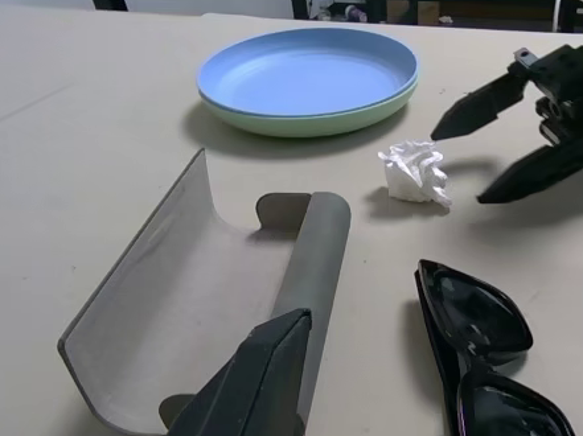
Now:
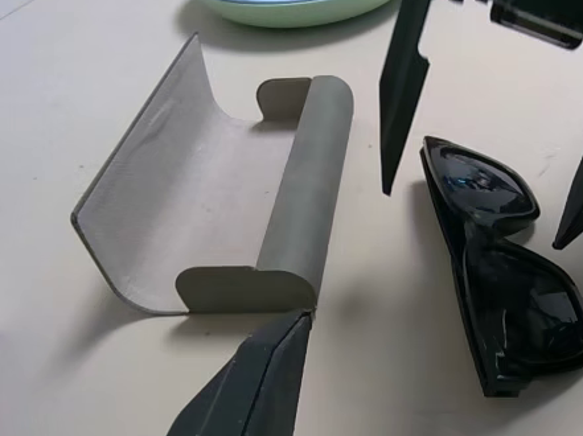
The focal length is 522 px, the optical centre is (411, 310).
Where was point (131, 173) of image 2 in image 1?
[125, 291]
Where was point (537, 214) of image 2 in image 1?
[529, 344]
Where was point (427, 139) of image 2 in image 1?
[422, 262]
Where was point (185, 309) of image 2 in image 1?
[166, 432]
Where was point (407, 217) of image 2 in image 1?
[399, 340]
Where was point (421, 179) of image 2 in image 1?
[414, 299]
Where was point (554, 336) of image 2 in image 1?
out of view
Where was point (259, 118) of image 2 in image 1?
[257, 227]
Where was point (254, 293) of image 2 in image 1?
hidden
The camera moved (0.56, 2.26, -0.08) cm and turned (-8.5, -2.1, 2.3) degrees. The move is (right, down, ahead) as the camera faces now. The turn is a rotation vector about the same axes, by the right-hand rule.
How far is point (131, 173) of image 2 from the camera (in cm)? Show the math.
Match in image 1: (125, 291)
Lens distortion: small
Without the rotation = (125, 291) rotated by (8.5, 2.1, -2.3) degrees = (143, 225)
Shift in y = 225 - 173 = 52 px
Pixels from centre = 225 - 310 = -85 px
Depth = (focal length · move down - pixels from centre · move ahead) / shift = (522 · 2.26 - (-85) · (-0.08)) / 52 = (1179.72 - 6.8) / 52 = 1172.92 / 52 = 22.6 cm
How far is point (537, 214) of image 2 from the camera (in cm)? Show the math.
Match in image 1: (529, 344)
Lens distortion: small
Without the rotation = (529, 344) rotated by (8.5, 2.1, -2.3) degrees = (549, 261)
Shift in y = 261 - 214 = 47 px
Pixels from centre = 261 - 310 = -49 px
Depth = (focal length · move down - pixels from centre · move ahead) / shift = (522 · 2.26 - (-49) · (-0.08)) / 47 = (1179.72 - 3.92) / 47 = 1175.8 / 47 = 25.0 cm
